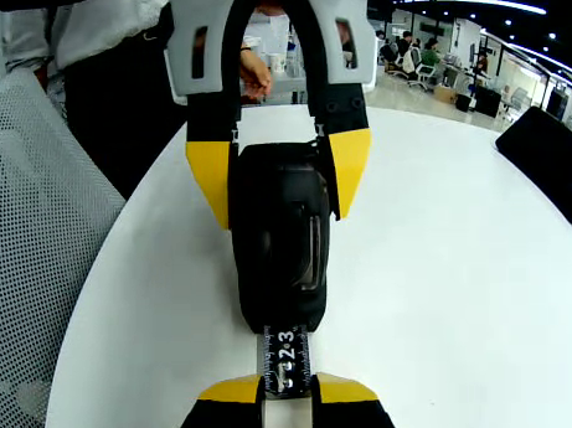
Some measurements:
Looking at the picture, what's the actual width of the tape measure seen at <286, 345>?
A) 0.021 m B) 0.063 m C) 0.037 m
A

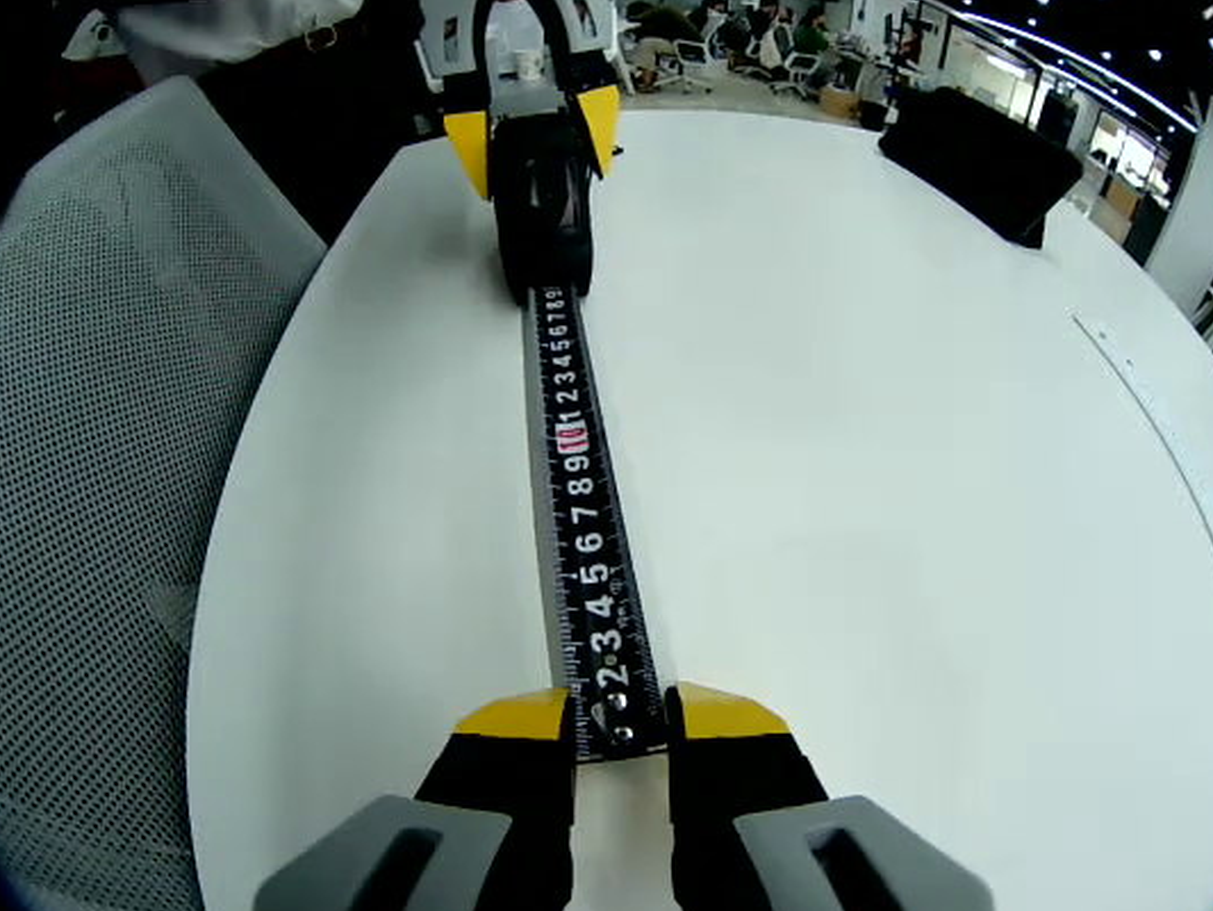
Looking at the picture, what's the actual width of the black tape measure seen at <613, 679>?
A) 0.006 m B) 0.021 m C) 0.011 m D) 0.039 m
B

